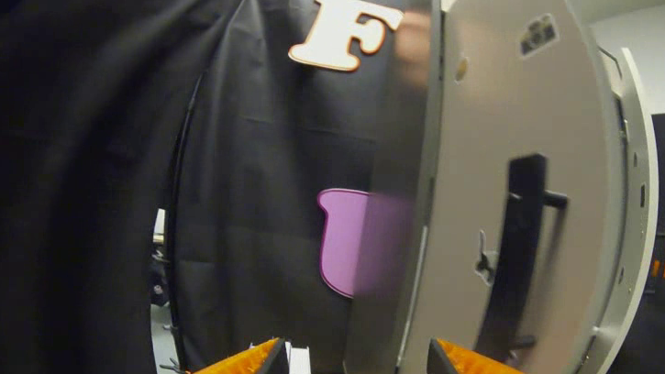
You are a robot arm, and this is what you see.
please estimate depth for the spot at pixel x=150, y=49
around 42.0 cm
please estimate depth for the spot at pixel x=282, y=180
around 64.8 cm
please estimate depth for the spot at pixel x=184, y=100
around 53.9 cm
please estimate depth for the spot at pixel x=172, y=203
around 54.9 cm
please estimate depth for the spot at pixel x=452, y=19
around 33.0 cm
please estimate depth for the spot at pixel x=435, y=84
around 34.1 cm
